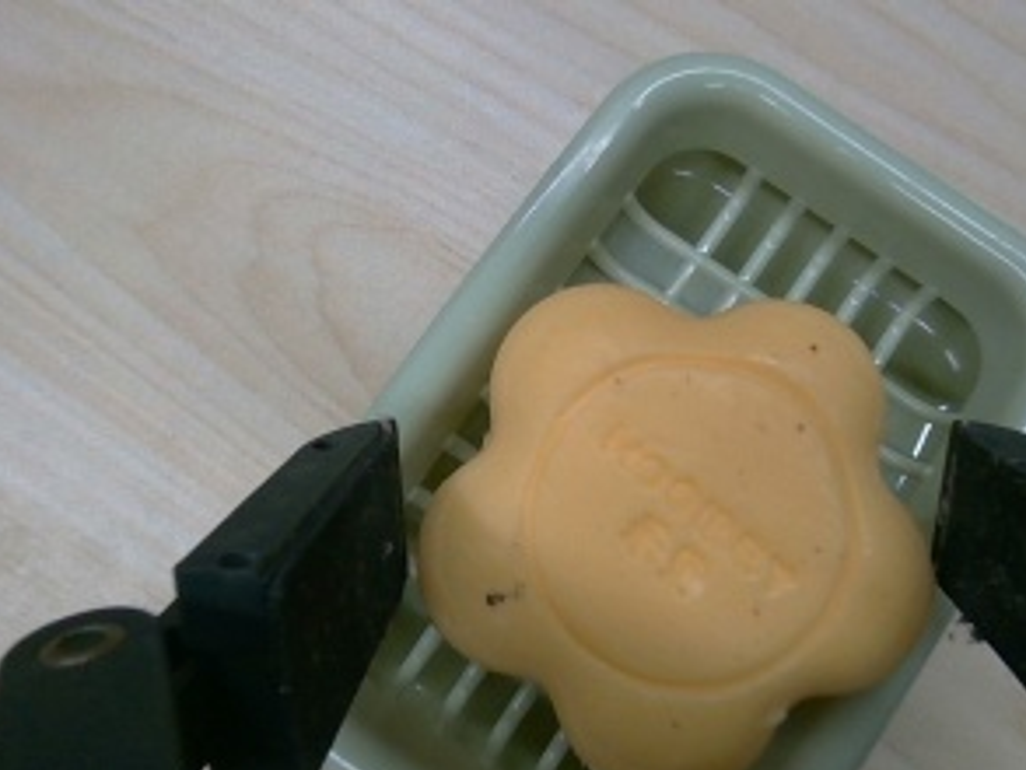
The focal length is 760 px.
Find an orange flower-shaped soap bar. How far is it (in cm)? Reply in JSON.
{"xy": [674, 565], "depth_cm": 7.6}
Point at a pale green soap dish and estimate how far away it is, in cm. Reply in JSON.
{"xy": [723, 197], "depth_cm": 12.8}
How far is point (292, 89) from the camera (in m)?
0.147
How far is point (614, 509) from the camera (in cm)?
7.7
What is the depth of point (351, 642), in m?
0.076
